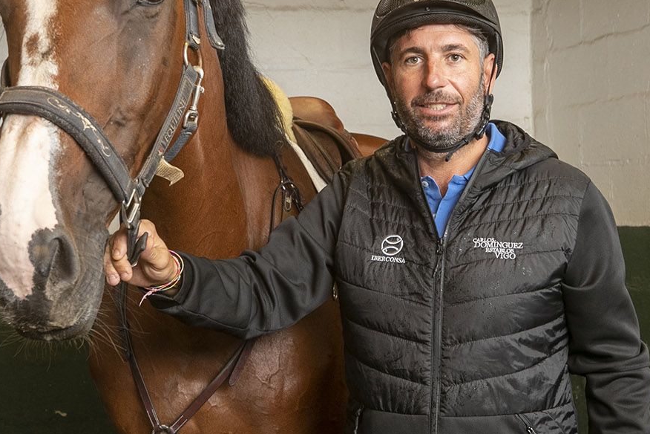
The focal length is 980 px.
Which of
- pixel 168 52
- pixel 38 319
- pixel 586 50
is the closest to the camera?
pixel 38 319

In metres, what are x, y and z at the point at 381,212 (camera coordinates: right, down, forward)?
(0.10, -0.01, 1.68)

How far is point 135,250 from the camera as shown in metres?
1.40

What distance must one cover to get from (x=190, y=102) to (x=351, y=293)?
0.41 meters

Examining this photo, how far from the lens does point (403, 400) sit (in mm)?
1556

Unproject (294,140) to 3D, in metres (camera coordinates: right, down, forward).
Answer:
(-0.07, -0.18, 2.35)

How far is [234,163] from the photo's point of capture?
76.1 inches

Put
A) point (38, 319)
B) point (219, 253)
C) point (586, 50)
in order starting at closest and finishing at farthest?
point (38, 319), point (219, 253), point (586, 50)

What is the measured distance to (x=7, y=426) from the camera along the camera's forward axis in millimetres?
3734

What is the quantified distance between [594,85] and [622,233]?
586 mm

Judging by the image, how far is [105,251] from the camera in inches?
53.1

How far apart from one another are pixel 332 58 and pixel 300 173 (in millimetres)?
1847

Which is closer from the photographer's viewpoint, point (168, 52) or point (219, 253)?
point (168, 52)

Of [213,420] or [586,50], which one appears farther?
[586,50]

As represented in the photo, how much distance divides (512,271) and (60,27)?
76cm

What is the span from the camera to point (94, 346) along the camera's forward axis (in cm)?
201

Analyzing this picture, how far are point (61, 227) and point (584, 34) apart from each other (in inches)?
120

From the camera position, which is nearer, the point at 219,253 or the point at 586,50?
the point at 219,253

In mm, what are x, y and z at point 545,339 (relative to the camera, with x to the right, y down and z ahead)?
(354, 197, 1570)

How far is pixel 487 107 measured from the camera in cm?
166

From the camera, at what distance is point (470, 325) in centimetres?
153

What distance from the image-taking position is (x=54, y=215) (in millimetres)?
1178

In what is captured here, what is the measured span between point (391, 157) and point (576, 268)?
37 cm
